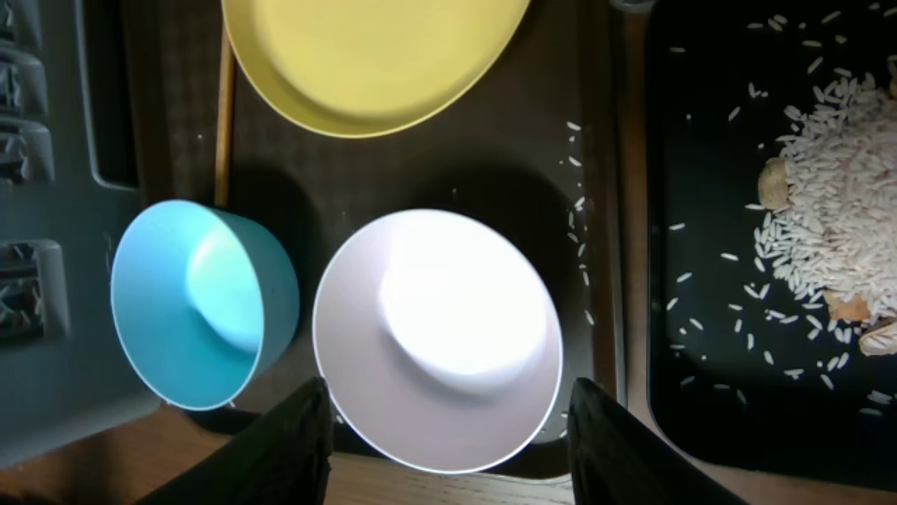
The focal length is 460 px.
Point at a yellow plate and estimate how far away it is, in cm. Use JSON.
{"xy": [356, 65], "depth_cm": 25.4}
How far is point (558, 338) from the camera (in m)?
0.186
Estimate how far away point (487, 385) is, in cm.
23.6
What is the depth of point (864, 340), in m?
0.182
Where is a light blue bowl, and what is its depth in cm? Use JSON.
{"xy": [203, 275], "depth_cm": 30.3}
